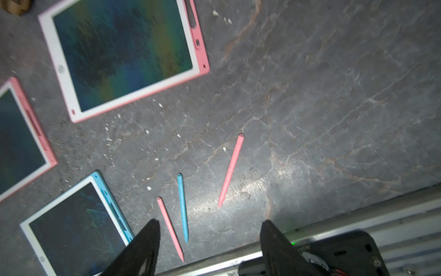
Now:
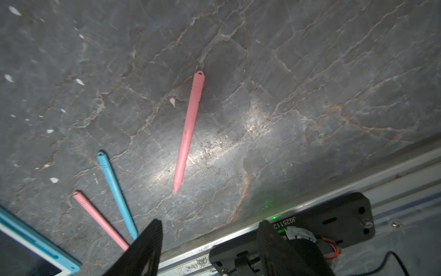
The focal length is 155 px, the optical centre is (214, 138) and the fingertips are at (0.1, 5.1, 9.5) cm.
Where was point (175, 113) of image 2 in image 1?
[225, 156]
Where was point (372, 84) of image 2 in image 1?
[353, 148]
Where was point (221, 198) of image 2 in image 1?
[250, 218]
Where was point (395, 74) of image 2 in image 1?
[369, 143]
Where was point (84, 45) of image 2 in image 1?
[185, 119]
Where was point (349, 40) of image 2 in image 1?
[330, 122]
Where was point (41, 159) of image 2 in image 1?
[146, 174]
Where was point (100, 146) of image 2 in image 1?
[179, 170]
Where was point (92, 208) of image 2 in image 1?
[164, 211]
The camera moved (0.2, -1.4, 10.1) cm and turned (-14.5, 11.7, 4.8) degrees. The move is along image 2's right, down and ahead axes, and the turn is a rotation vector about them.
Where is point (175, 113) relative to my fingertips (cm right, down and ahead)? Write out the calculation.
Same point in image 1: (225, 156)
Lens distortion: small
With the camera's turn undone = (225, 156) rotated by (14.5, -11.7, -4.8) degrees = (193, 117)
Disparity in x = 193 - 175 = 18 px
Pixels from centre = 193 - 214 = -21 px
Depth = (focal length * move right - pixels from centre * move ahead) / disparity = (155 * 0.2 - (-21) * 10.1) / 18 = (31 - (-212.1)) / 18 = 243.1 / 18 = 13.5 cm
Right of the camera ~ -3.4 cm
Down from the camera ~ -2.0 cm
From the fingertips = (right, down, depth) - fingertips = (-3.4, -2.0, 13.5) - (0.1, 5.1, 9.5) = (-3.5, -7.1, 4.0) cm
Would the fingertips close on that exact spot? no
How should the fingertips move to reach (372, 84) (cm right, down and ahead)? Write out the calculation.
Same point in image 1: (353, 148)
Lens distortion: small
With the camera's turn undone = (353, 148) rotated by (14.5, -11.7, -4.8) degrees = (305, 101)
Disparity in x = 305 - 372 = -67 px
Pixels from centre = 305 - 214 = 91 px
Depth = (focal length * move right - pixels from centre * move ahead) / disparity = (155 * 0.2 - 91 * 10.1) / (-67) = (31 - 919.1) / (-67) = -888.1 / (-67) = 13.3 cm
Right of the camera ~ 13.7 cm
Down from the camera ~ -4.3 cm
From the fingertips = (right, down, depth) - fingertips = (13.7, -4.3, 13.3) - (0.1, 5.1, 9.5) = (13.6, -9.4, 3.8) cm
Would the fingertips close on that exact spot? no
